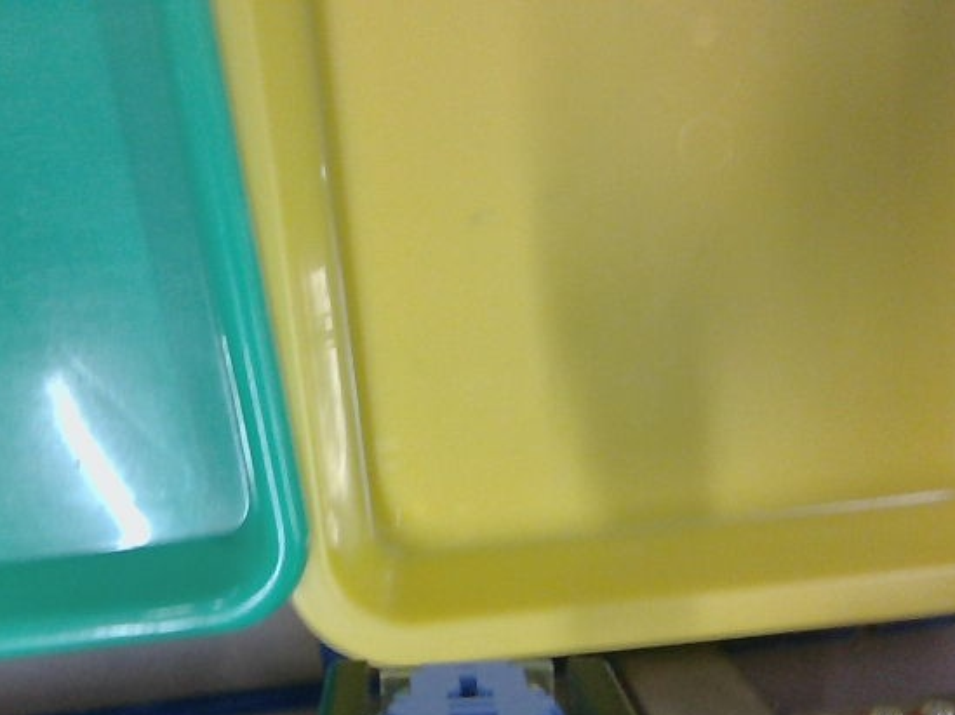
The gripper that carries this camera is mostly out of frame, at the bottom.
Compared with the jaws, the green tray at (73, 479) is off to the left.
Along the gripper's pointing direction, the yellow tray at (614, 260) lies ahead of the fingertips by 8.7 centimeters.
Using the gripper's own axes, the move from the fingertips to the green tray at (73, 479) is 11.4 centimeters left, 2.9 centimeters up and 9.1 centimeters forward.
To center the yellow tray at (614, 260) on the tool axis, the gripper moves 4.9 centimeters right and 9.5 centimeters up.
